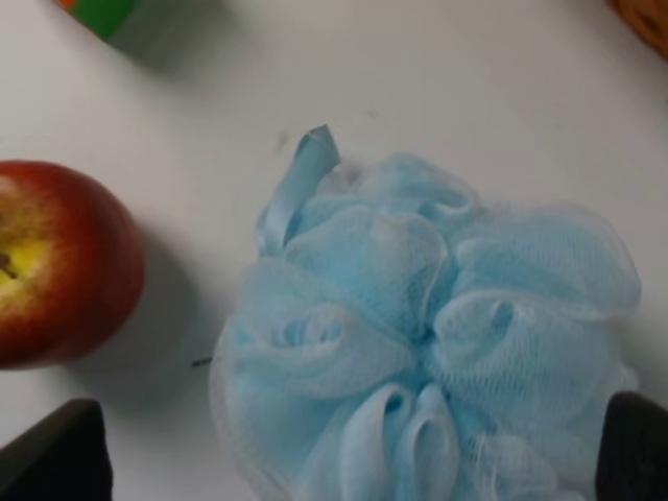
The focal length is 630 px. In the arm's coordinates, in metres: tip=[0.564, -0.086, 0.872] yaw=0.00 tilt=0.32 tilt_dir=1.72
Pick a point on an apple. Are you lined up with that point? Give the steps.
Apple: pixel (57, 261)
Going straight down, the gripper lands at: (357, 355)
Gap right in the picture: about -0.100 m
Gap up in the picture: about 0.023 m
Picture right, in the arm's axes = (cos(yaw), sin(yaw)) = (cos(0.00), sin(0.00)) = (1.000, 0.000)
Picture up, in the arm's axes = (-sin(yaw), cos(yaw)) = (0.000, 1.000)
Move = gap right * picture right + gap up * picture up = -0.100 * (1.000, 0.000) + 0.023 * (0.000, 1.000) = (-0.100, 0.023) m
Goal = tip + move = (0.564, -0.086) + (-0.100, 0.023) = (0.464, -0.063) m
Distance to move = sqrt((-0.100)^2 + 0.023^2) = 0.103 m
Lined up (within 0.02 m)? 0.103 >= 0.02, so no
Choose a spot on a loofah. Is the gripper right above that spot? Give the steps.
Loofah: pixel (418, 346)
Going straight down, the gripper lands at: (357, 355)
Gap right in the picture: about 0.016 m
Gap up in the picture: about 0.001 m
Picture right, in the arm's axes = (cos(yaw), sin(yaw)) = (cos(0.00), sin(0.00)) = (1.000, 0.000)
Picture up, in the arm's axes = (-sin(yaw), cos(yaw)) = (0.000, 1.000)
Move = gap right * picture right + gap up * picture up = 0.016 * (1.000, 0.000) + 0.001 * (0.000, 1.000) = (0.016, 0.001) m
Goal = tip + move = (0.564, -0.086) + (0.016, 0.001) = (0.580, -0.085) m
Distance to move = sqrt(0.016^2 + 0.001^2) = 0.016 m
Lined up (within 0.02 m)? 0.016 < 0.02, so yes
